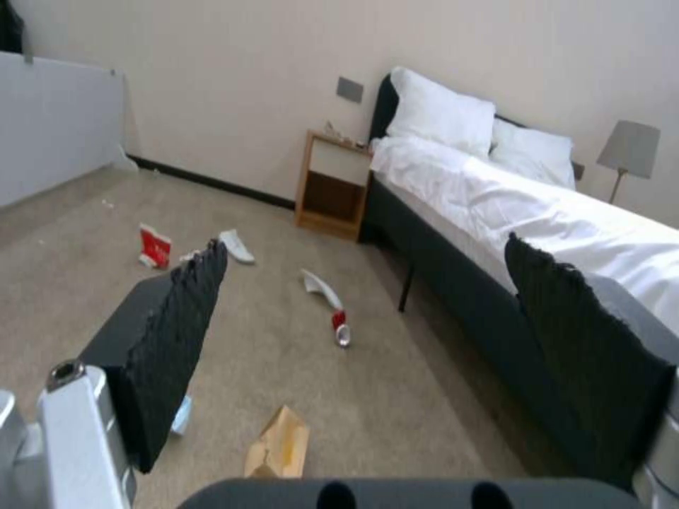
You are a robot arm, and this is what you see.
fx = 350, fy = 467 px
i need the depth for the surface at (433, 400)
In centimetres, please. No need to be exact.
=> 107
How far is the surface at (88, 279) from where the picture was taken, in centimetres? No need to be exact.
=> 105
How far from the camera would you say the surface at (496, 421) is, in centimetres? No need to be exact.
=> 107
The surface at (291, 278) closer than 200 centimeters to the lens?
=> yes
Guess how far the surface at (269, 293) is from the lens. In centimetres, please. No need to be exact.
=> 133
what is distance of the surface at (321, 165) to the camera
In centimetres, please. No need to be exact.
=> 206
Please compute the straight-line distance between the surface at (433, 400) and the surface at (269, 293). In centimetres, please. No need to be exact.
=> 66
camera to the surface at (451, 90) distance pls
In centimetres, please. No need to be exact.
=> 229
